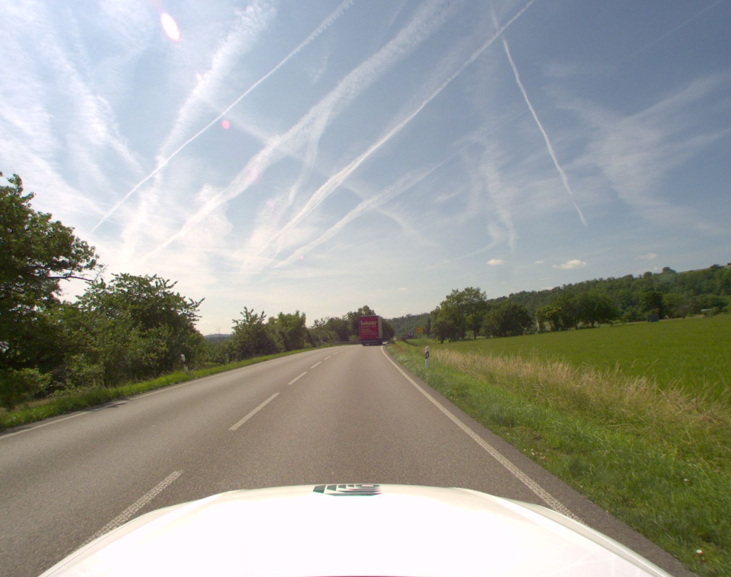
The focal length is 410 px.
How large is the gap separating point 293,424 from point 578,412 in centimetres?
503

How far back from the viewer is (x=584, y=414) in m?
7.09

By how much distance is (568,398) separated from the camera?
8.72m

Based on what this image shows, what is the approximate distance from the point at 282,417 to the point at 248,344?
102 ft

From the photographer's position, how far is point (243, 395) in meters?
9.86

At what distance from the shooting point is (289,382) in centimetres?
1236

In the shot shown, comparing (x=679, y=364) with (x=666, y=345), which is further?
(x=666, y=345)

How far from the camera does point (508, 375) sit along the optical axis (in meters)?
11.9

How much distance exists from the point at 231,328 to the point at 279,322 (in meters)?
16.7

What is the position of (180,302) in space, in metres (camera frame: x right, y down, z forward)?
(-16.19, 1.24, 34.43)

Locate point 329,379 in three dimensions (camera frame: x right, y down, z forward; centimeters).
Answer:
(-124, 298, 1314)

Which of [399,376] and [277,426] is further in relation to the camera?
[399,376]

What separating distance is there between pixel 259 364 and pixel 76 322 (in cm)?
1505

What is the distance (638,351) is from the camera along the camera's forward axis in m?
21.0

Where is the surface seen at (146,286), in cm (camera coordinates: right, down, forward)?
(-1853, -15, 3340)

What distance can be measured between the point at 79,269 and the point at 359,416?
9780mm

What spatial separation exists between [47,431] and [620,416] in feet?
31.0

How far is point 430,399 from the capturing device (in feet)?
29.9

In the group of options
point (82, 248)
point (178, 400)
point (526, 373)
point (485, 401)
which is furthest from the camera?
point (82, 248)

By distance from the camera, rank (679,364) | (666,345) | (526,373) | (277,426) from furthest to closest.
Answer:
(666,345) → (679,364) → (526,373) → (277,426)

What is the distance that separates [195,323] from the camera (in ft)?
113

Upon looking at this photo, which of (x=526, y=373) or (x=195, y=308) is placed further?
(x=195, y=308)

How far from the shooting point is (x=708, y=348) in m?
19.0
